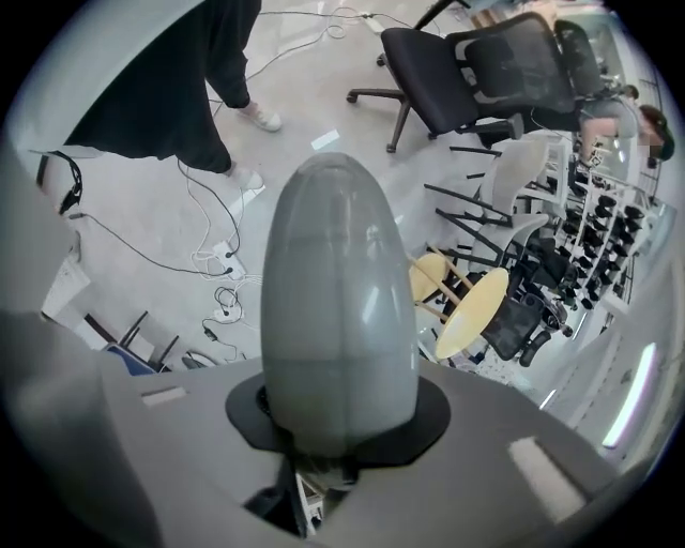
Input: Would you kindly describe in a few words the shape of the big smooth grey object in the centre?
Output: Elongated, with a rounded tip
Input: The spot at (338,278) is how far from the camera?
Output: Approximately 4.6 cm.
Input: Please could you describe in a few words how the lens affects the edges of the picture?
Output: Strong fisheye distortion with dark corners
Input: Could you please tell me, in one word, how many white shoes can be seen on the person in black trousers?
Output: Two
